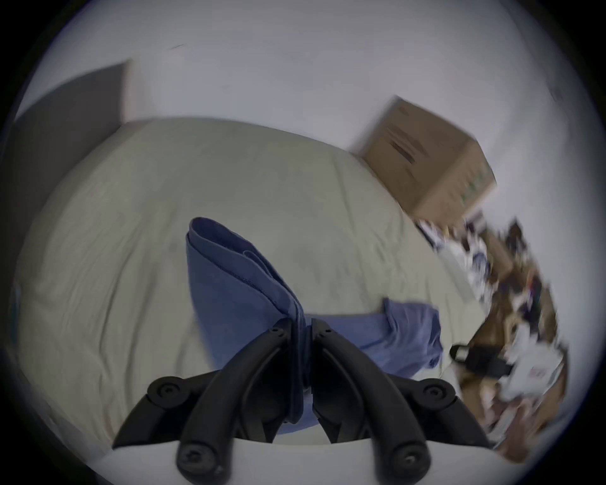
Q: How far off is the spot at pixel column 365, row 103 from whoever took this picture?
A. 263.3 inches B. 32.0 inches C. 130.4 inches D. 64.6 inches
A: B
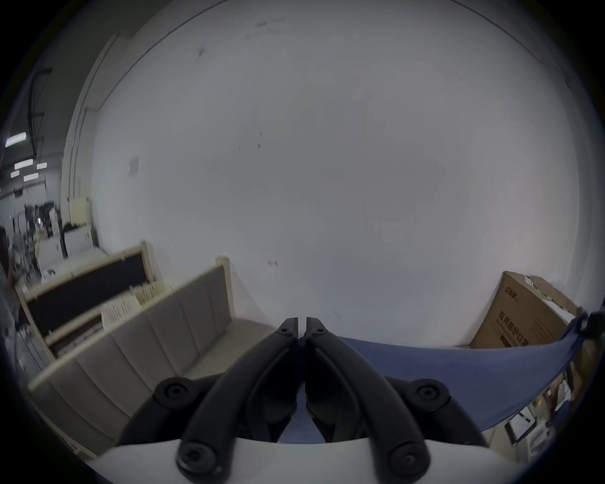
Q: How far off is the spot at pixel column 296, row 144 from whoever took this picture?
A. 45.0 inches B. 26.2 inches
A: B
